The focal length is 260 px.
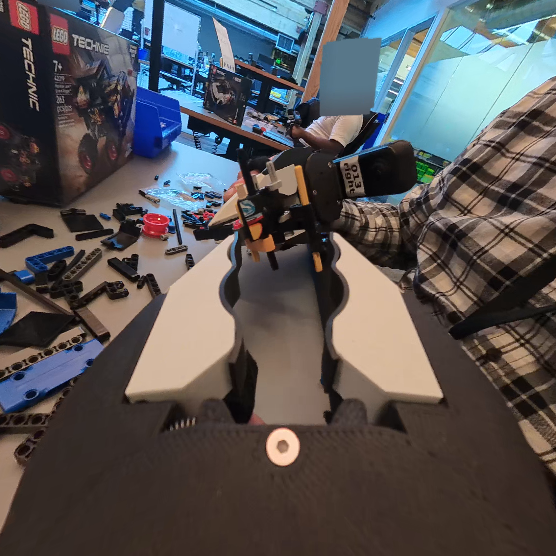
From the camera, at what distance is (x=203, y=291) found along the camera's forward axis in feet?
0.309

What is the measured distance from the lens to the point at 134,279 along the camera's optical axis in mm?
270

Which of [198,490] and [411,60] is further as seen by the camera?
[411,60]

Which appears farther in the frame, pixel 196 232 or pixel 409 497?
pixel 196 232

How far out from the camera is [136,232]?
32.3cm

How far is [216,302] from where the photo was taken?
0.089 metres

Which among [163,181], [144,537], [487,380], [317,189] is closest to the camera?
[144,537]

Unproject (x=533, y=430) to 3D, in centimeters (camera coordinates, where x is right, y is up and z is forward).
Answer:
(18.9, -11.1, 19.8)

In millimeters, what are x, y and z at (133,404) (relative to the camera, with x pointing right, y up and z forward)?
(-33, -28, 63)

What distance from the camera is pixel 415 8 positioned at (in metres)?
3.773

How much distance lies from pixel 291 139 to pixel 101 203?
186.3cm

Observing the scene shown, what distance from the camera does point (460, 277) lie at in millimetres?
272

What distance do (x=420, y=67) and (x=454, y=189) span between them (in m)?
4.380

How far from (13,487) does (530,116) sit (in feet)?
1.637

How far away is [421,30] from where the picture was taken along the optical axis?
376.5 cm

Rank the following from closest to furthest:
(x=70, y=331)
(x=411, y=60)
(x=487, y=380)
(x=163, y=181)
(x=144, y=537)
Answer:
(x=144, y=537) < (x=487, y=380) < (x=70, y=331) < (x=163, y=181) < (x=411, y=60)

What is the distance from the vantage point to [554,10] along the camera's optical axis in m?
2.296

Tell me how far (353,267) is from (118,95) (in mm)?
484

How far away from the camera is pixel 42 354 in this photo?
186 millimetres

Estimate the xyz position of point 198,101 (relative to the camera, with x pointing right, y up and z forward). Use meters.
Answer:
(-0.632, 1.421, 2.052)

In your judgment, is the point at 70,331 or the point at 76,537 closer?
the point at 76,537

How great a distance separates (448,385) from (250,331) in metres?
0.219

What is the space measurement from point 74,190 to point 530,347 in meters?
0.505
